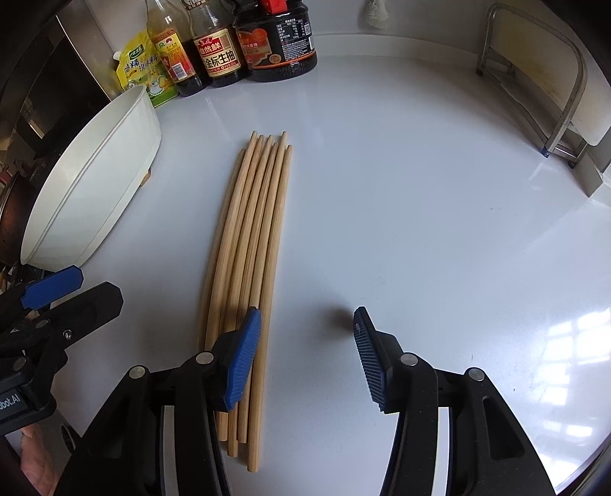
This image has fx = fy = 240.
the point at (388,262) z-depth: 0.137 m
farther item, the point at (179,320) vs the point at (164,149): the point at (164,149)
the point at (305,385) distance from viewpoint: 0.118 m
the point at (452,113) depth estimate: 0.185 m
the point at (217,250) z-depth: 0.155 m
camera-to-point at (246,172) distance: 0.174 m
